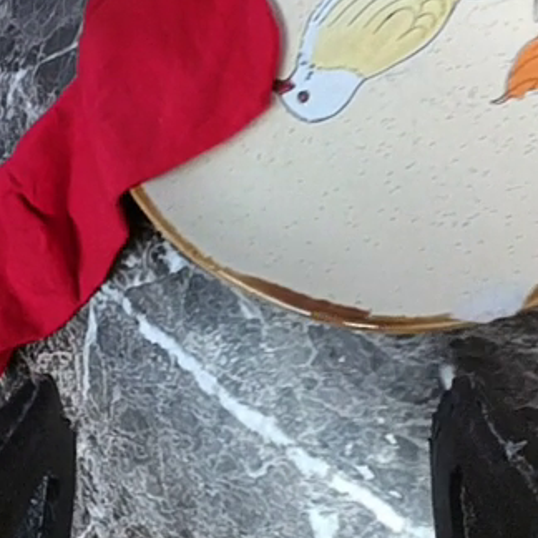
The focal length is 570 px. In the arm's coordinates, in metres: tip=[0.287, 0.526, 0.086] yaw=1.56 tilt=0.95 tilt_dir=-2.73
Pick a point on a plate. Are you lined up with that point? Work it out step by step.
Plate: pixel (484, 196)
Spot straight below the gripper: (394, 382)
Gap right in the picture ≈ 0.028 m
Gap up in the picture ≈ 0.042 m
Picture right, in the arm's axes = (cos(yaw), sin(yaw)) = (cos(1.56), sin(1.56)) = (0.011, 1.000)
Picture up, in the arm's axes = (-sin(yaw), cos(yaw)) = (-1.000, 0.011)
Move = gap right · picture right + gap up · picture up = 0.028 · (0.011, 1.000) + 0.042 · (-1.000, 0.011) = (-0.042, 0.028) m
New position = tip + move = (0.287, 0.526) + (-0.042, 0.028) = (0.245, 0.554) m
Distance to move = √((-0.042)² + 0.028²) = 0.050 m
Lined up (within 0.02 m)? 0.050 ≥ 0.02, so no
